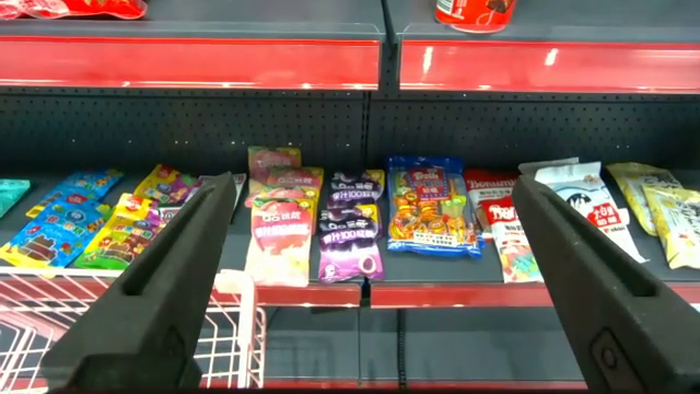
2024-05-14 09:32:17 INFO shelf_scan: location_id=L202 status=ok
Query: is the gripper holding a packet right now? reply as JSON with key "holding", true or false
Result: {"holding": false}
Query: Which has the lower depth value, the spot at pixel 481,294 or the spot at pixel 488,147? Answer in a sentence.
Result: Between the spot at pixel 481,294 and the spot at pixel 488,147, the one closer to the camera is the spot at pixel 481,294.
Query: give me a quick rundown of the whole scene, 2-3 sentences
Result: The camera faces a dark store shelf with red edge strips, holding colorful snack and candy bags in loose groups. Two dark gripper fingers reach in from the lower left and lower right. A pale wire basket sits at the lower left, and the shelf above is only partly in view.
Query: The spot at pixel 566,95 is how far from the camera? Answer in a sentence.
Result: From the lens, the spot at pixel 566,95 is about 66.6 cm away.
Query: What depth would a depth sensor at the camera report for the spot at pixel 67,186? Answer in a sentence.
Result: The estimated depth of the spot at pixel 67,186 from the camera is 70.3 cm.
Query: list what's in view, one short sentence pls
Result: Candy and snack packets, store shelves with red edges, part of a red can, a pale wire basket and two dark gripper fingers.
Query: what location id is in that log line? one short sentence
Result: The location id is L202.
